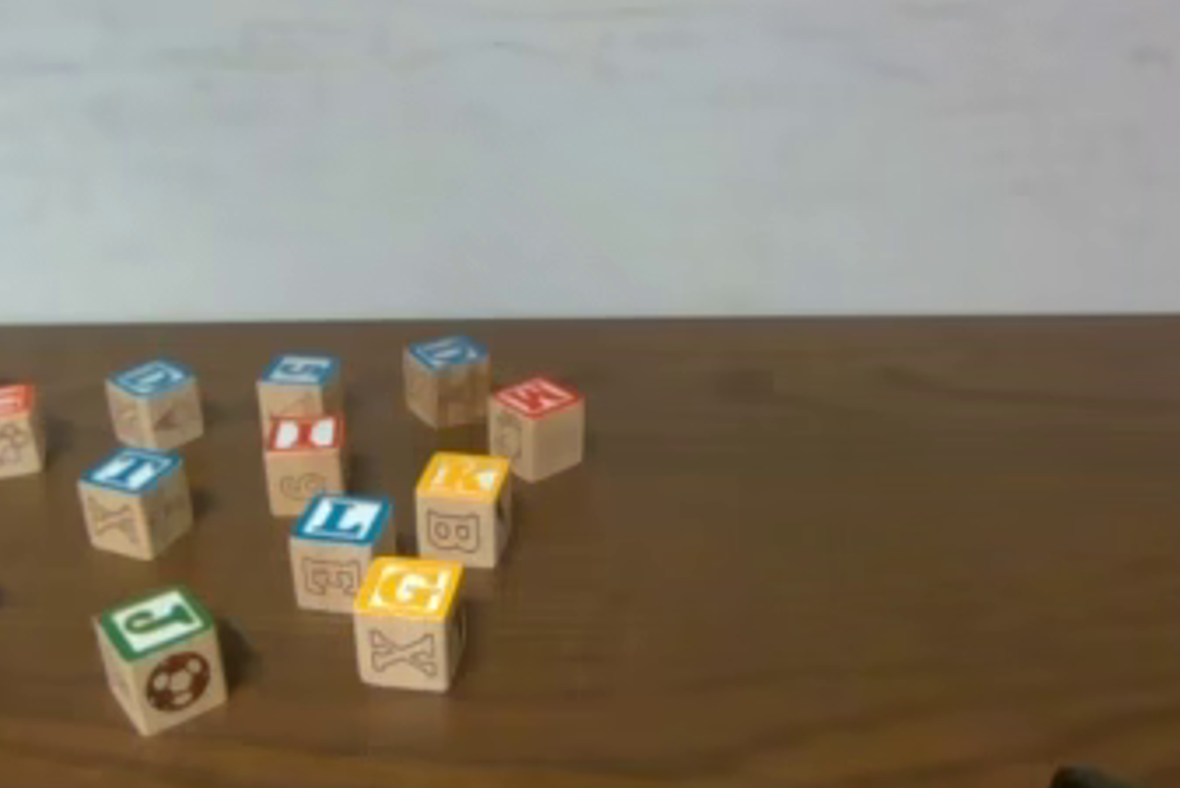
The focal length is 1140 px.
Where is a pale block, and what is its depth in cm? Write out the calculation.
Pixel: (152, 632)
Edges: (142, 601), (186, 719)
Span in the image = √((186 - 142)² + (719 - 601)²) = 126 px
True span ≈ 3.9 cm
Depth = focal length · true span / span in the image = 1140 · 3.9 / 126 = 35.3 cm
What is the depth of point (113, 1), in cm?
55.2
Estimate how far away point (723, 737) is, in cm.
33.8
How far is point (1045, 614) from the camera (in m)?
0.380
